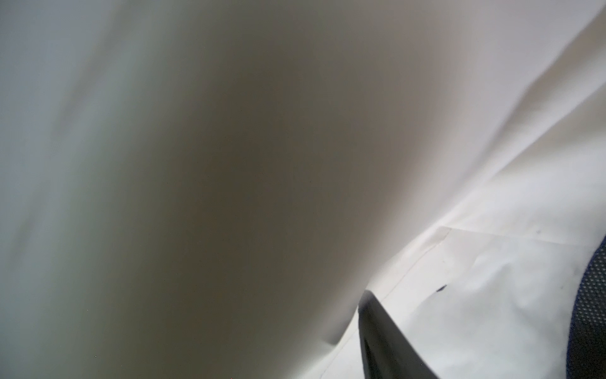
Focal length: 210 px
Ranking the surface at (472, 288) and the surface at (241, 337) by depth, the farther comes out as the surface at (472, 288).
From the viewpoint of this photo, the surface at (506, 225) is 13.1 cm away.
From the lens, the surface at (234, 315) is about 11.8 cm away.
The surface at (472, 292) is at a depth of 14.1 cm.
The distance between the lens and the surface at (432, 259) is 13.6 cm.
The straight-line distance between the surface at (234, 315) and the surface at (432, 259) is 12.5 cm.
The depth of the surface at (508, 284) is 13.9 cm.
